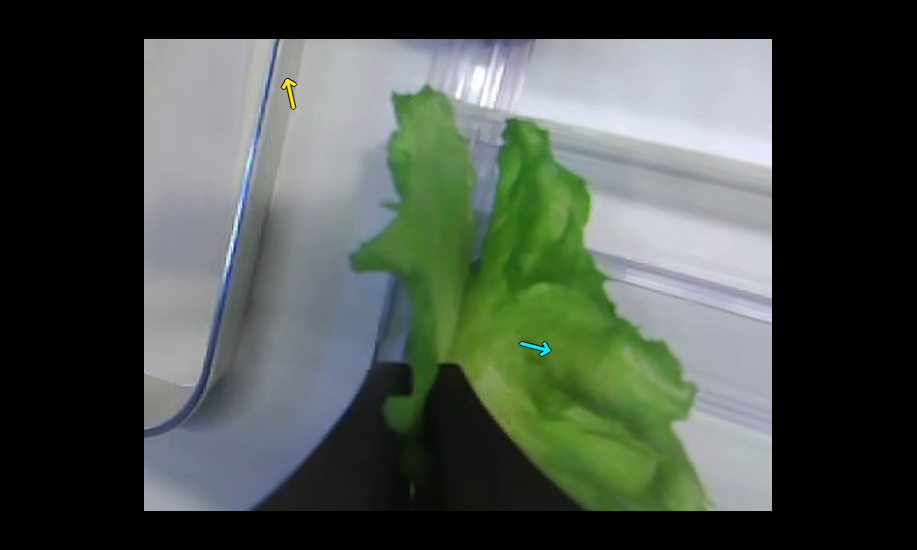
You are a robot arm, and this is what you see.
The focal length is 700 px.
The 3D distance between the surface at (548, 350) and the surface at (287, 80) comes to 5 in.
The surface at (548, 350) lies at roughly 5 in from the camera.
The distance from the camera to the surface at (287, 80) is 9 in.
